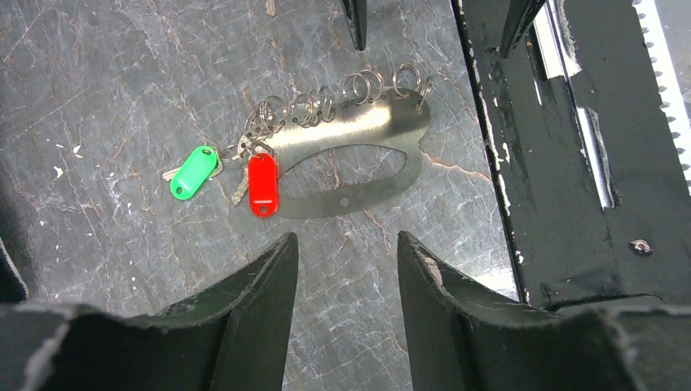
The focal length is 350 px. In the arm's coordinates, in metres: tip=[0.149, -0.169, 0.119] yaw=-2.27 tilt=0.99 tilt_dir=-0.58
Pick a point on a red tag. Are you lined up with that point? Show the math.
Red tag: at (262, 167)
Where the gripper would land, going straight down: (376, 235)
Gap right in the picture ≈ -0.084 m
Gap up in the picture ≈ 0.052 m
Picture right, in the arm's axes = (cos(yaw), sin(yaw)) = (cos(-2.27), sin(-2.27)) = (-0.644, -0.765)
Picture up, in the arm's axes = (-sin(yaw), cos(yaw)) = (0.765, -0.644)
Move = gap right × picture right + gap up × picture up = -0.084 × (-0.644, -0.765) + 0.052 × (0.765, -0.644) = (0.094, 0.031) m
Goal = tip + move = (0.149, -0.169) + (0.094, 0.031) = (0.243, -0.138) m
Length of the move = √(0.094² + 0.031²) = 0.099 m
Lined up (within 0.02 m)? 0.099 ≥ 0.02, so no
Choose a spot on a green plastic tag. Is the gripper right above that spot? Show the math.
Green plastic tag: at (197, 167)
Where the gripper would land, going straight down: (376, 235)
Gap right in the picture ≈ -0.139 m
Gap up in the picture ≈ 0.054 m
Picture right, in the arm's axes = (cos(yaw), sin(yaw)) = (cos(-2.27), sin(-2.27)) = (-0.644, -0.765)
Picture up, in the arm's axes = (-sin(yaw), cos(yaw)) = (0.765, -0.644)
Move = gap right × picture right + gap up × picture up = -0.139 × (-0.644, -0.765) + 0.054 × (0.765, -0.644) = (0.131, 0.072) m
Goal = tip + move = (0.149, -0.169) + (0.131, 0.072) = (0.280, -0.097) m
Length of the move = √(0.131² + 0.072²) = 0.149 m
Lined up (within 0.02 m)? 0.149 ≥ 0.02, so no
